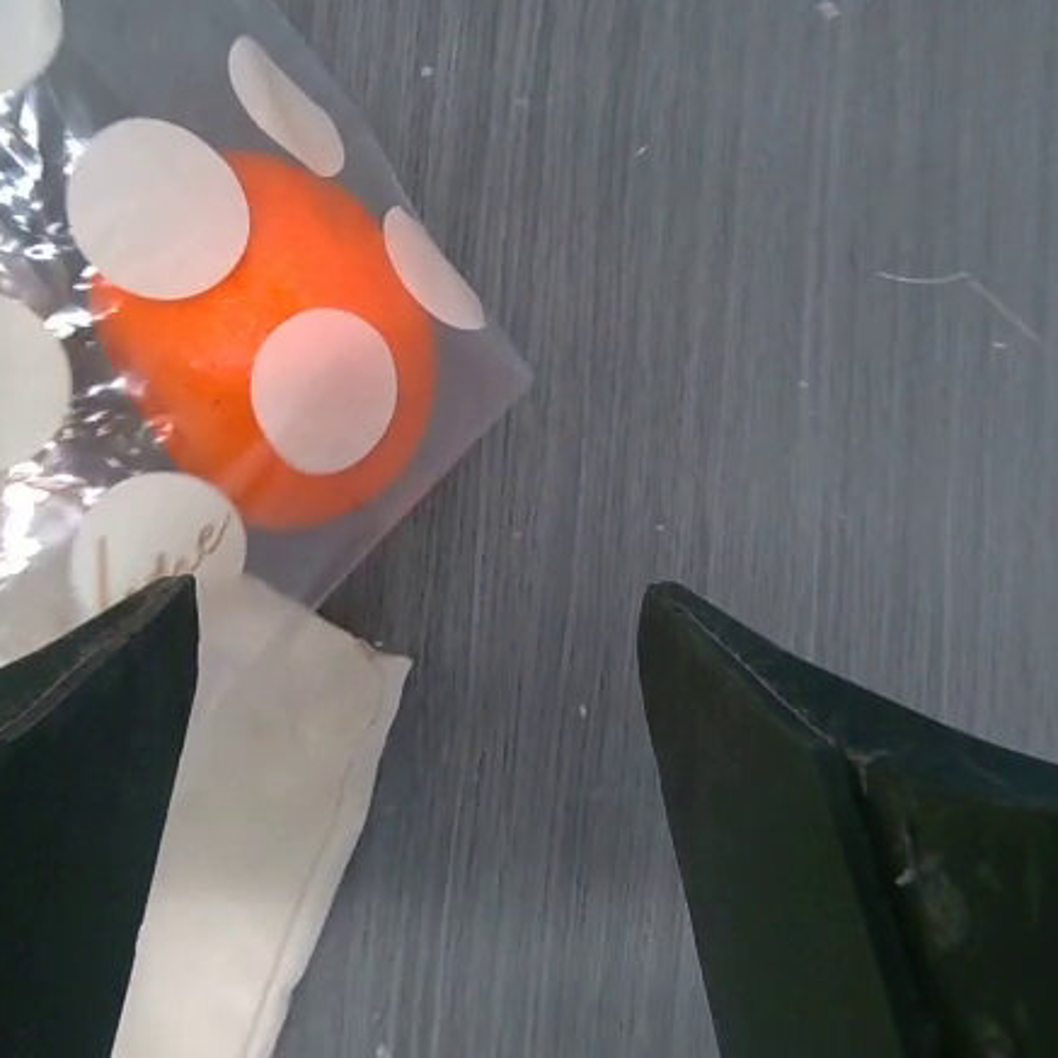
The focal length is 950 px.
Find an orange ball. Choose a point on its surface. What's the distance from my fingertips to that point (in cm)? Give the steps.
Where the fingertips would meet: at (413, 602), depth ≈ 14.9 cm
Orange ball: at (190, 349), depth ≈ 16.0 cm
Ahead = object depth − fingertip depth = 16.0 − 14.9 = 1.1 cm
Right of the fingertips ≈ -3.8 cm
Down from the fingertips ≈ -4.1 cm
Distance = √(ahead² + right² + down²) = √(1.1² + (-3.8)² + (-4.1)²) = 5.7 cm
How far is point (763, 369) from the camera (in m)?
0.267
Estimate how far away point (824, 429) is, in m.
0.270
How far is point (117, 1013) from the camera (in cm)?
11.4
